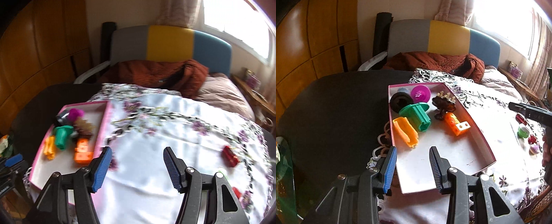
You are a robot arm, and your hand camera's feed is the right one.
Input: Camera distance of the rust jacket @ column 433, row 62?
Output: about 73.2 cm
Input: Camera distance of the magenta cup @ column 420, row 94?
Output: about 30.5 cm
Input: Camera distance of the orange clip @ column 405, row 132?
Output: about 21.5 cm
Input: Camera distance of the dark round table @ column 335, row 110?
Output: about 29.2 cm
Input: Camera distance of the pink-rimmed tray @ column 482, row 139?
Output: about 20.1 cm
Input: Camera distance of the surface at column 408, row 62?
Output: about 71.2 cm
